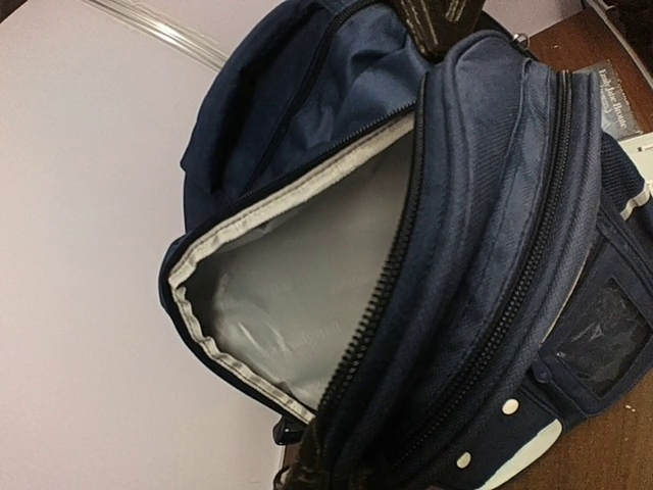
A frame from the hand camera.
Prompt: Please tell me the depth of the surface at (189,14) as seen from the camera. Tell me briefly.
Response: Roughly 63.4 cm from the viewpoint.

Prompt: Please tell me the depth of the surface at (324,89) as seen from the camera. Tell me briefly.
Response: Roughly 17.2 cm from the viewpoint.

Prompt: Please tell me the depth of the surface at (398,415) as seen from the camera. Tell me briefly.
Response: Roughly 8.9 cm from the viewpoint.

